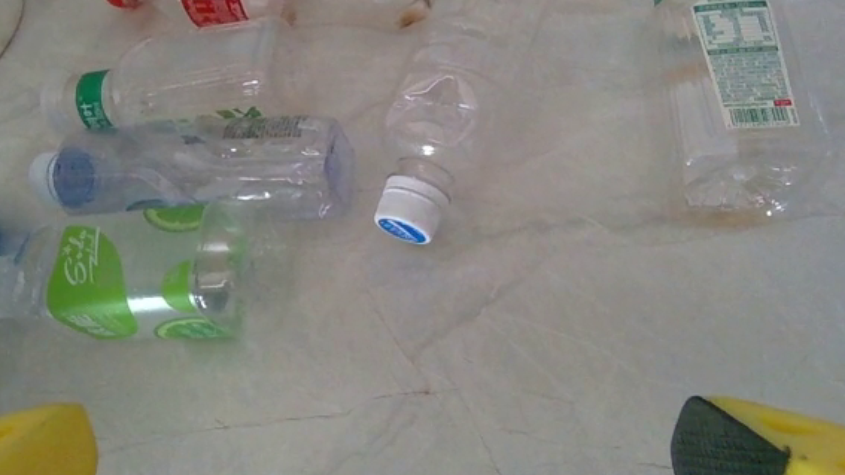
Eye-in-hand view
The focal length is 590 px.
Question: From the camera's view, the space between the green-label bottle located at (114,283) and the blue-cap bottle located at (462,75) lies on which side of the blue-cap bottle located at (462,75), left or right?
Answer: left

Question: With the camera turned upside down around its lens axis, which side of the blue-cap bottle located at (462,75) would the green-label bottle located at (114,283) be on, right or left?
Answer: right

